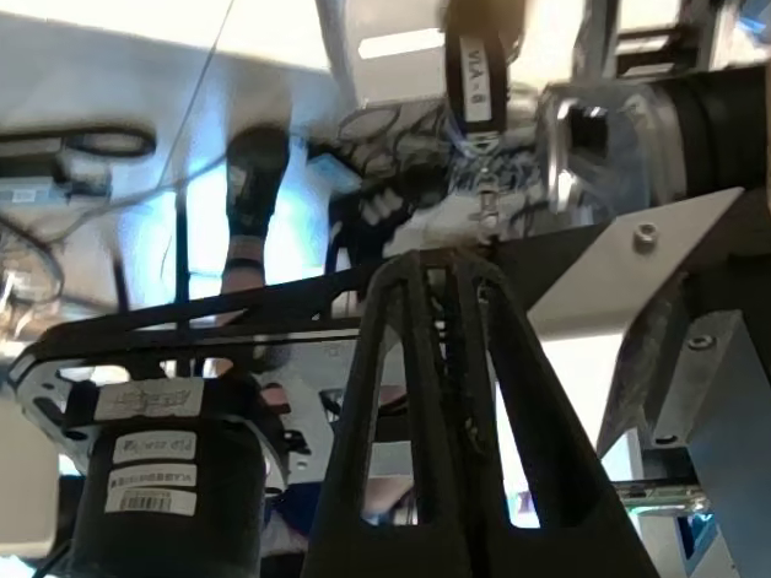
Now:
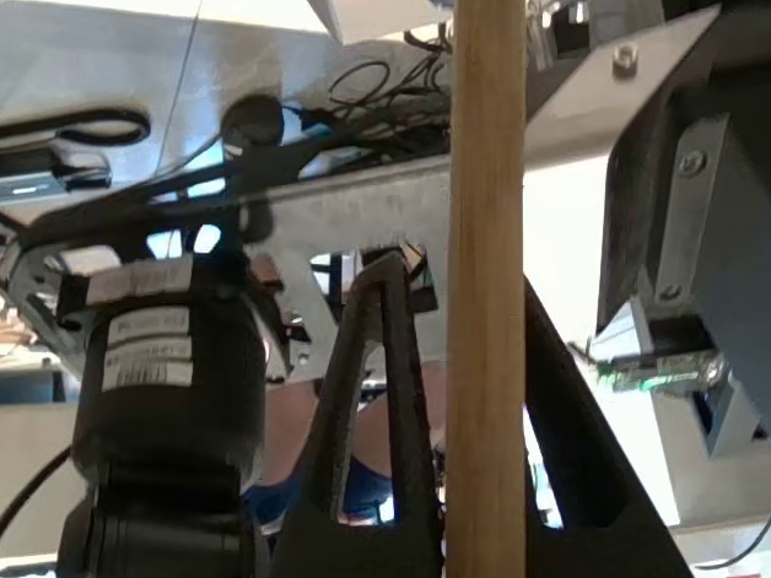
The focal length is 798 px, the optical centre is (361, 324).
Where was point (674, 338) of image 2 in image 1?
[666, 464]
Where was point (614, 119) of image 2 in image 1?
[632, 297]
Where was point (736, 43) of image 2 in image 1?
[752, 234]
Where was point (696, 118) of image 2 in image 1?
[711, 308]
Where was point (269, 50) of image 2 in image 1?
[281, 87]
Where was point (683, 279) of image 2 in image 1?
[680, 428]
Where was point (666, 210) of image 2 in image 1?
[670, 372]
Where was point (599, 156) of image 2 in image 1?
[615, 331]
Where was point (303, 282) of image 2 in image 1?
[309, 405]
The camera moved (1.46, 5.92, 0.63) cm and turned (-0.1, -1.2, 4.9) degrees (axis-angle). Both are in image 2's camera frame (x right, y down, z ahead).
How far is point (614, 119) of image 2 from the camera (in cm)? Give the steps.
Same point in image 1: (632, 297)
Lens distortion: small
Corrected for the turn = (632, 297) rotated by (0.1, 1.2, -4.9) degrees = (647, 271)
Shift in y = 271 - 119 = 152 px
Pixels from centre = 271 - 324 = -53 px
Depth = (focal length * move down - pixels from centre * move ahead) / shift = (798 * 5.92 - (-53) * 0.63) / 152 = (4724.16 - (-33.39)) / 152 = 4757.55 / 152 = 31.3 cm
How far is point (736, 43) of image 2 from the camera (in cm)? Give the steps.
Same point in image 1: (752, 234)
Lens distortion: small
Corrected for the turn = (752, 234) rotated by (0.1, 1.2, -4.9) degrees = (764, 197)
Shift in y = 197 - 43 = 154 px
Pixels from centre = 197 - 324 = -127 px
Depth = (focal length * move down - pixels from centre * move ahead) / shift = (798 * 5.92 - (-127) * 0.63) / 154 = (4724.16 - (-80.01)) / 154 = 4804.17 / 154 = 31.2 cm
